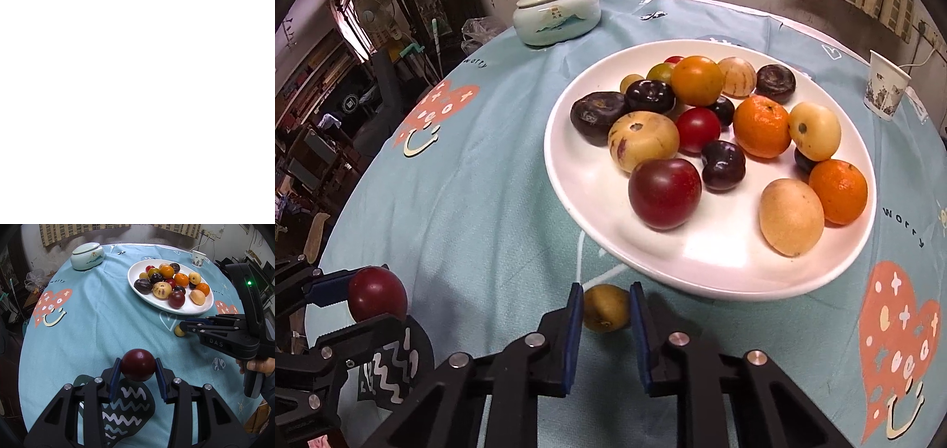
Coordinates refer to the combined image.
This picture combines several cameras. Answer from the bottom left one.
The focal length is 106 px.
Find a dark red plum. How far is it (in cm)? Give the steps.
Location: (138, 364)
Opposite edges: (120, 365), (156, 365)
Size in pixels = 156 − 120 = 36 px
Physical size ≈ 3.8 cm
Depth = focal length × physical size ÷ size in pixels = 106 × 3.8 ÷ 36 = 11.2 cm
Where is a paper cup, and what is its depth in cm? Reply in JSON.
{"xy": [198, 261], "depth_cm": 34.9}
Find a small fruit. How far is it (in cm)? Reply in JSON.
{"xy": [178, 331], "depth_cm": 19.5}
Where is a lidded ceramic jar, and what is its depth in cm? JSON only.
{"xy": [87, 257], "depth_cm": 25.7}
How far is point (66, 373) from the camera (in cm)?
15.3
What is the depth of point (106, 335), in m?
0.193
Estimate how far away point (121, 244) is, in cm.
44.4
